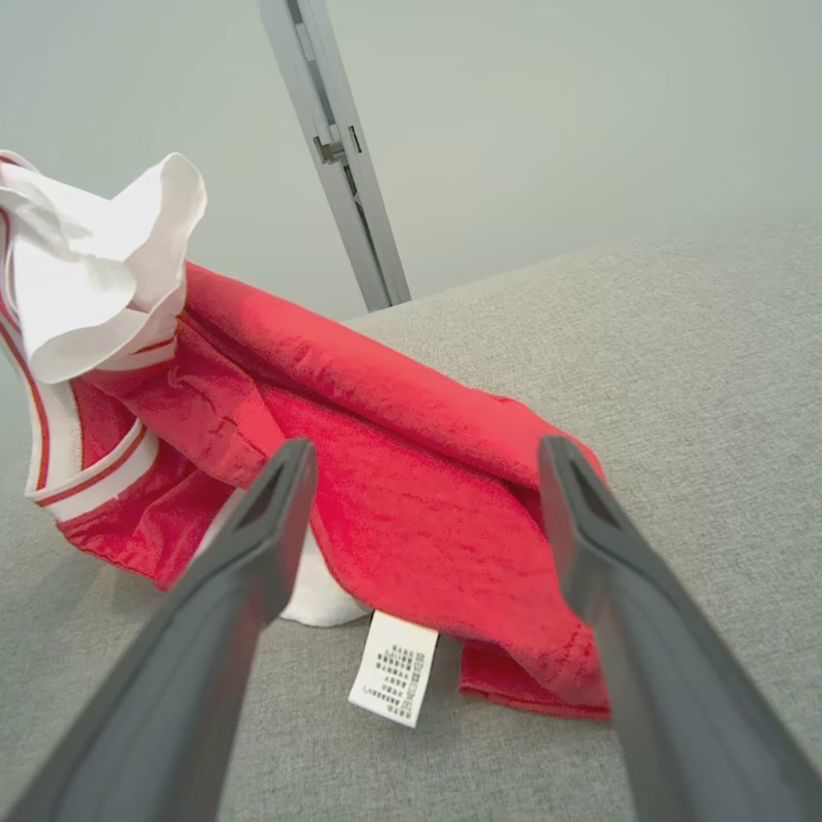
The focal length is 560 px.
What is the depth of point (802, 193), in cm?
78.9
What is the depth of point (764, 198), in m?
0.799
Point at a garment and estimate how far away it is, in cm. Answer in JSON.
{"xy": [231, 372], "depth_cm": 23.7}
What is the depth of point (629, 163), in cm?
78.0
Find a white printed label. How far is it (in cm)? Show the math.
Location: (388, 688)
Opposite edges: (362, 659), (427, 678)
Size in pixels = √((427 − 362)² + (678 − 659)²) = 68 px
Actual size ≈ 2.4 cm
Depth = focal length × actual size ÷ size in pixels = 560 × 2.4 ÷ 68 = 19.8 cm
